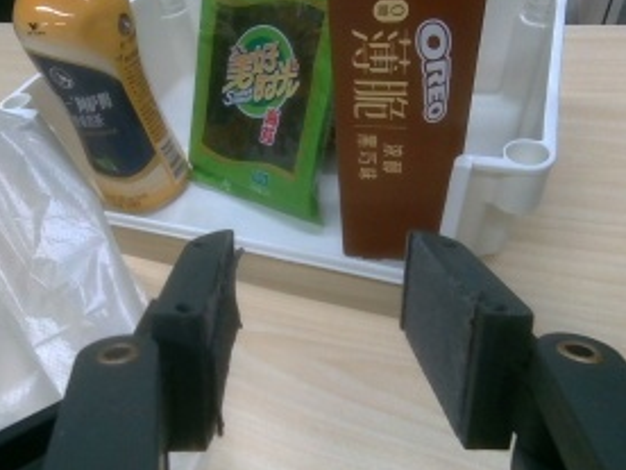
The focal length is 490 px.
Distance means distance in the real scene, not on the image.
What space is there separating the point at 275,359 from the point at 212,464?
54 millimetres

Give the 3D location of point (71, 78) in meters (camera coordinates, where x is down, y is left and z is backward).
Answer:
(-0.082, 0.126, -0.248)

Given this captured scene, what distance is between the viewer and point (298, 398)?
0.732ft

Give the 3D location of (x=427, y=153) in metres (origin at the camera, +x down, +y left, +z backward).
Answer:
(-0.034, -0.048, -0.212)

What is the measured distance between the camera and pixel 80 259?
194mm

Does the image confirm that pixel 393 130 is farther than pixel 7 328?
No

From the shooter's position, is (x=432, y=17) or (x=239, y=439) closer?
(x=432, y=17)

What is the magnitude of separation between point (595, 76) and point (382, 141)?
0.244 meters

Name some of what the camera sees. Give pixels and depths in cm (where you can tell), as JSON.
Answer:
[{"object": "juice bottle", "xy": [91, 89], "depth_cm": 25.6}, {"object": "green packet", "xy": [266, 89], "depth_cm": 28.1}, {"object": "tray", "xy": [525, 135]}, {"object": "biscuit box", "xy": [402, 101], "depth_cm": 19.7}]

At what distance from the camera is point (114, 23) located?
24.7cm

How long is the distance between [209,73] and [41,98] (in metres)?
0.107

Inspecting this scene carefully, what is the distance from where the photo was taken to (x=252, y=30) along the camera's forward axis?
0.914 ft

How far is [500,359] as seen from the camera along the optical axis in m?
0.075

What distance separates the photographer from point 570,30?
1.360 ft

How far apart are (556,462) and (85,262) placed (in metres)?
0.179

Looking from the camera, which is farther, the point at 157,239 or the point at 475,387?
the point at 157,239

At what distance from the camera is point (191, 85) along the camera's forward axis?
421mm

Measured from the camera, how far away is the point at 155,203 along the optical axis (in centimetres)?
31.4
